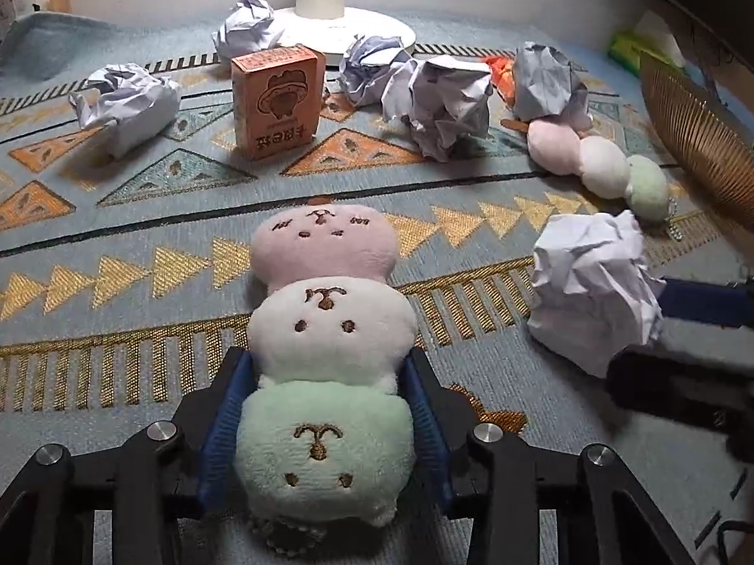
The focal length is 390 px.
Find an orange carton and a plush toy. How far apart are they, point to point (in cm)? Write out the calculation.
Orange carton: pixel (279, 84), depth ≈ 17.7 cm
Plush toy: pixel (343, 239), depth ≈ 13.1 cm
Difference in the image plane ≈ 8.3 cm
Depth difference = 17.7 - 13.1 = 4.6 cm
Total distance = √(difference in the image plane² + depth difference²) = √(8.3² + 4.6²) = 9.5 cm
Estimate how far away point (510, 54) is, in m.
0.37
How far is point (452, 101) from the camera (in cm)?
18.4
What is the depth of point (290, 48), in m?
0.18
